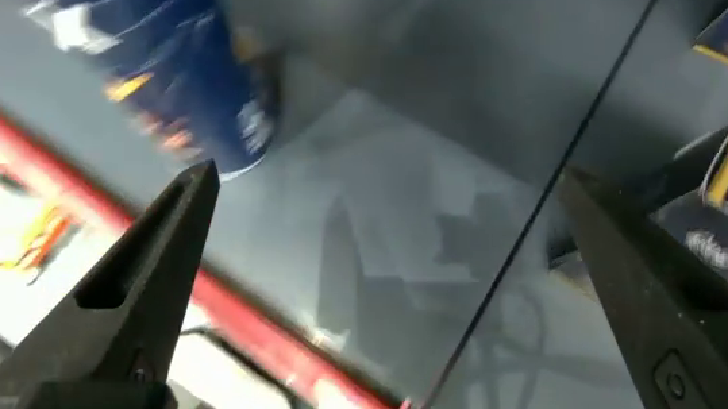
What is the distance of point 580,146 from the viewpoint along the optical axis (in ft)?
0.810

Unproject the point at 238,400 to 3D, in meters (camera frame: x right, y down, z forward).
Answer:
(-0.061, 0.095, 0.216)

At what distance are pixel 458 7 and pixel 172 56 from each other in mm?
193

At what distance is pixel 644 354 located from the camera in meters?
0.086

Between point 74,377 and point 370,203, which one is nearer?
point 74,377

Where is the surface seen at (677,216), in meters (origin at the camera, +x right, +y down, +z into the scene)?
(0.105, 0.004, 0.148)

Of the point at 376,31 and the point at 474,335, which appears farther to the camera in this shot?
the point at 376,31

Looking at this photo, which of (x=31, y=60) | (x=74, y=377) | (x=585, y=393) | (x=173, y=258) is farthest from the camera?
(x=31, y=60)

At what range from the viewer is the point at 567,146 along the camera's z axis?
247 mm

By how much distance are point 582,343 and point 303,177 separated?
16.4 centimetres

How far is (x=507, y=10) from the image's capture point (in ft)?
0.896

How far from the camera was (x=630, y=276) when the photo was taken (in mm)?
90

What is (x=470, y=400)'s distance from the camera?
20.6cm

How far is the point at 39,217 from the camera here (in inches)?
9.62

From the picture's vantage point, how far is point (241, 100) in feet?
0.624

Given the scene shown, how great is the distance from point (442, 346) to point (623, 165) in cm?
14.2

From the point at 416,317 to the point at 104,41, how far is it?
0.172 meters

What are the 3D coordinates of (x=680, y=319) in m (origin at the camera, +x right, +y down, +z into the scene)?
(0.054, 0.019, 0.075)

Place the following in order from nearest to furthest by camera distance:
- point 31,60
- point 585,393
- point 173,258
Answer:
1. point 173,258
2. point 585,393
3. point 31,60

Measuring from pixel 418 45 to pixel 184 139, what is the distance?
150mm

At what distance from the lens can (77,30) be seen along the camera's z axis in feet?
0.416

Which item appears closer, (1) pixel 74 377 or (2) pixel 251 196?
(1) pixel 74 377
